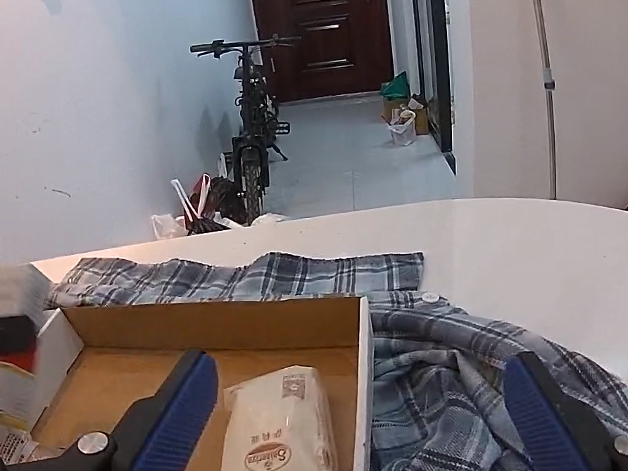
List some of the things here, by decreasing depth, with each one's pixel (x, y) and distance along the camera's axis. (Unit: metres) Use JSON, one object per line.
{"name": "white plastic bag", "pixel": [403, 129], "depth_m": 2.715}
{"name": "black bicycle", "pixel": [261, 125], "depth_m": 2.288}
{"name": "white plastic bag", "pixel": [164, 226], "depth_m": 1.611}

